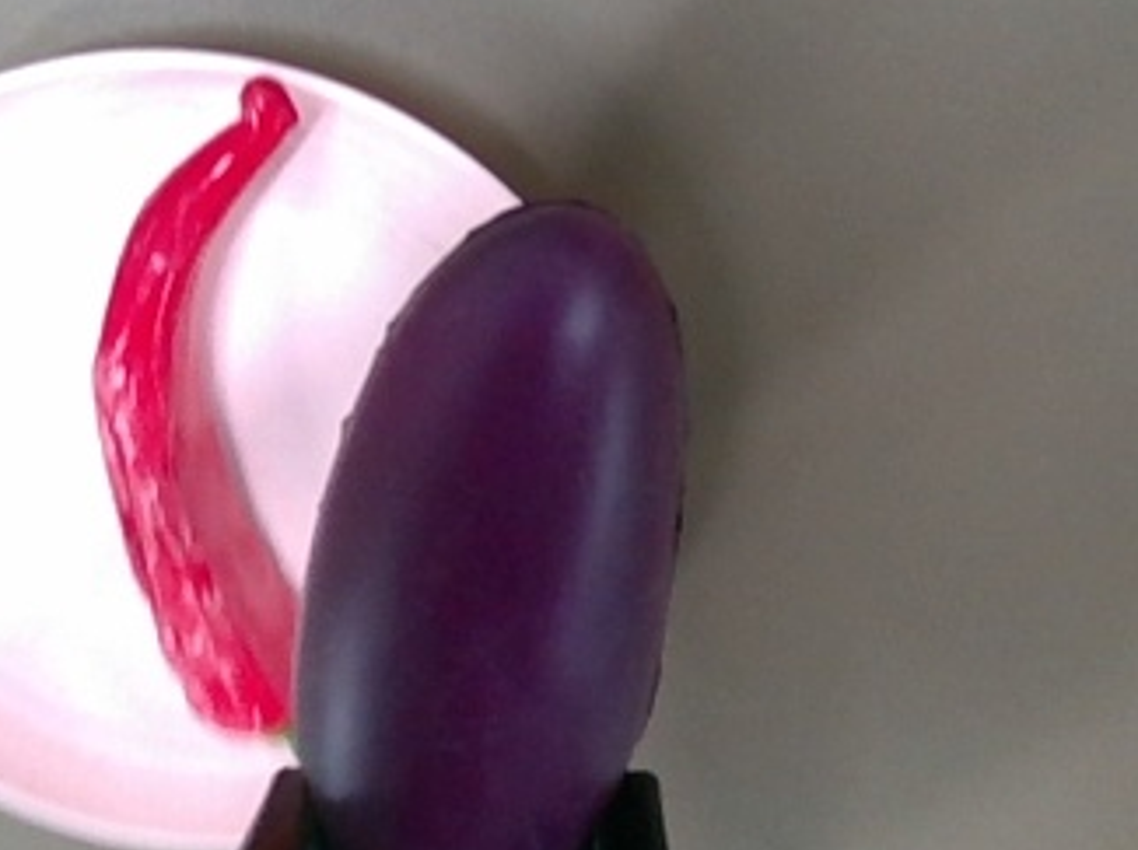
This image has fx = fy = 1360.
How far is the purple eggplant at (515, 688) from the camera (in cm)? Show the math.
Physical span: about 4.1 cm
Edge pixels: (299, 659), (650, 707)
Apparent span = sqrt((650 - 299)^2 + (707 - 659)^2) = 354 px
Distance = focal length * physical span / apparent span = 1360 * 4.1 / 354 = 15.8 cm
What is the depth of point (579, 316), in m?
0.154
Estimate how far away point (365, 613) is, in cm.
15.2
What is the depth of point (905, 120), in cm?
29.4
